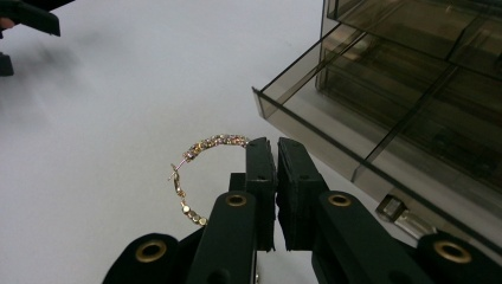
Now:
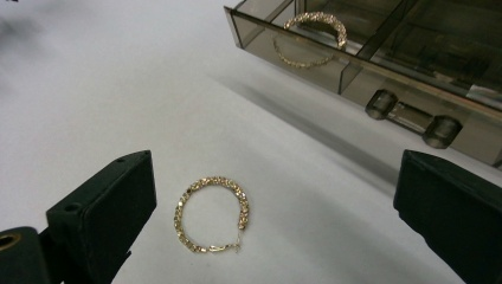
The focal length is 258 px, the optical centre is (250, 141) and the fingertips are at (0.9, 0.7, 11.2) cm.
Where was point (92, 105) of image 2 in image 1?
[120, 147]
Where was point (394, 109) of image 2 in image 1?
[401, 217]
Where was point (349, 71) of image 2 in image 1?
[362, 171]
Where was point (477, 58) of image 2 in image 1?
[485, 157]
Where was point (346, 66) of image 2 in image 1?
[358, 166]
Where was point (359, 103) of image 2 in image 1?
[372, 196]
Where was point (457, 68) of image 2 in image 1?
[467, 160]
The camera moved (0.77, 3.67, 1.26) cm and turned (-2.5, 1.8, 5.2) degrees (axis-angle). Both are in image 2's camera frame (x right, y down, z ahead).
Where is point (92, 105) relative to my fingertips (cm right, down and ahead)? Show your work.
Same point in image 1: (120, 147)
Lens distortion: small
With the camera's turn undone = (120, 147) rotated by (2.5, -1.8, -5.2) degrees = (110, 148)
Shift in y = 148 - 105 = 43 px
Pixels from centre = 148 - 141 = 7 px
Depth = (focal length × move down - pixels from centre × move ahead) / shift = (258 × 3.67 - 7 × 1.26) / 43 = (946.86 - 8.82) / 43 = 938.04 / 43 = 21.8 cm
Right of the camera = (x - centre x) × depth / focal length = (92 - 250) × 21.8 / 258 = -13.4 cm
Down from the camera = (y - centre y) × depth / focal length = (105 - 141) × 21.8 / 258 = -3.0 cm
From the fingertips = (right, down, depth) - fingertips = (-13.4, -3.0, 21.8) - (0.9, 0.7, 11.2) = (-14.3, -3.7, 10.6) cm
Would closing now pinch that exact spot? no
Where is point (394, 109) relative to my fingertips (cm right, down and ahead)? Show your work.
Same point in image 1: (401, 217)
Lens distortion: small
With the camera's turn undone = (401, 217) rotated by (2.5, -1.8, -5.2) degrees = (394, 191)
Shift in y = 191 - 109 = 82 px
Pixels from centre = 191 - 141 = 50 px
Depth = (focal length × move down - pixels from centre × move ahead) / shift = (258 × 3.67 - 50 × 1.26) / 82 = (946.86 - 63) / 82 = 883.86 / 82 = 10.8 cm
Right of the camera = (x - centre x) × depth / focal length = (394 - 250) × 10.8 / 258 = 6.0 cm
Down from the camera = (y - centre y) × depth / focal length = (109 - 141) × 10.8 / 258 = -1.3 cm
From the fingertips = (right, down, depth) - fingertips = (6.0, -1.3, 10.8) - (0.9, 0.7, 11.2) = (5.1, -2.0, -0.4) cm
Would closing now pinch that exact spot? no
